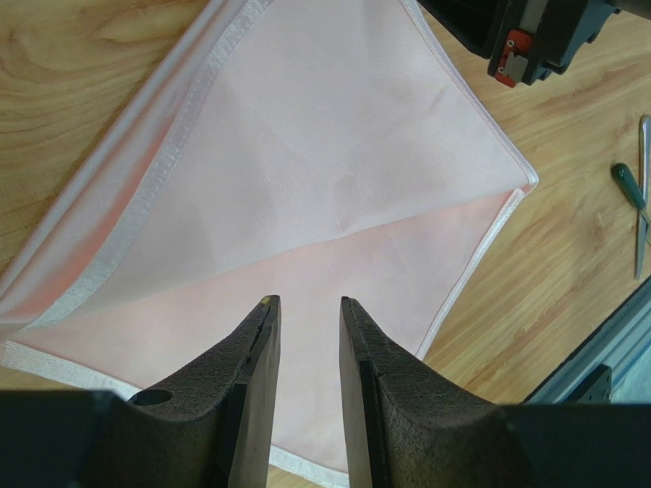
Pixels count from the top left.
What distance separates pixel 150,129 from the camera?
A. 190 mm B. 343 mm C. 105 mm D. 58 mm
A
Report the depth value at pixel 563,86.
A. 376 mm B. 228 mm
A
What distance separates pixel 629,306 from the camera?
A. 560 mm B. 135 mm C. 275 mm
A
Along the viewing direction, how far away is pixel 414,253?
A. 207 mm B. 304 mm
B
